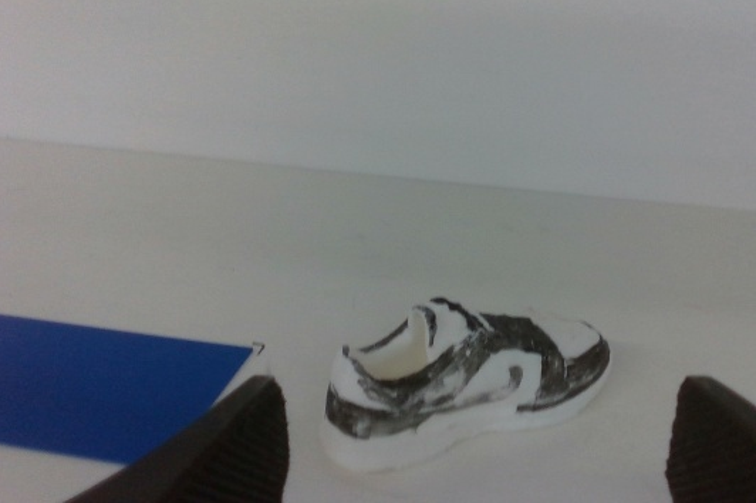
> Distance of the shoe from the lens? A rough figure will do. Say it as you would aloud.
thirty-three centimetres
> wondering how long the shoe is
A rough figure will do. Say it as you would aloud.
sixteen centimetres
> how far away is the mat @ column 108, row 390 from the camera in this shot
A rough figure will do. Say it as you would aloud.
thirty-seven centimetres
